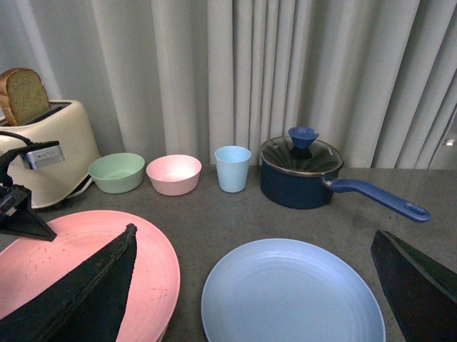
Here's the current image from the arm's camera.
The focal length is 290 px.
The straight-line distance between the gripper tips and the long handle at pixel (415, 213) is 414 millimeters.
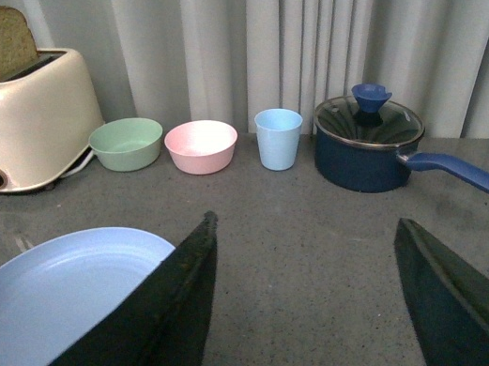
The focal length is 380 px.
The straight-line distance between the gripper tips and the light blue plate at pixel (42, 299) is 390 millimeters.
